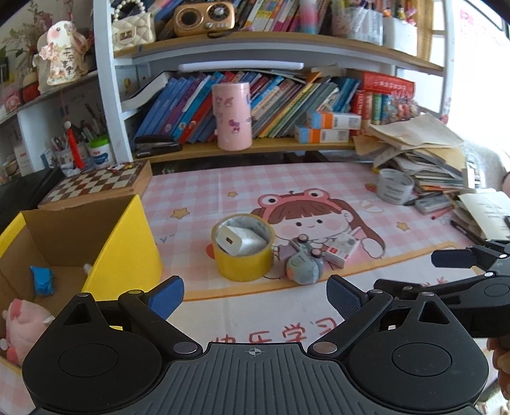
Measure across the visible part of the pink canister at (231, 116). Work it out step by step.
Actual size ≈ 8.4 cm
Edges: (214, 117), (251, 115)
Apparent size = √((251 − 214)² + (117 − 115)²) = 37 px
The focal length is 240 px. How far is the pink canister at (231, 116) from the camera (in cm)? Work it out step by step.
Distance = focal length × actual size / apparent size = 240 × 8.4 / 37 = 54.5 cm
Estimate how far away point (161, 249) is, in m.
0.337
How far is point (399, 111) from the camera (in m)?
0.540
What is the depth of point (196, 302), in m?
0.263
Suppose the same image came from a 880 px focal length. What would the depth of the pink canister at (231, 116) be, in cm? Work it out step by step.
Distance = focal length × actual size / apparent size = 880 × 8.4 / 37 = 199.8 cm
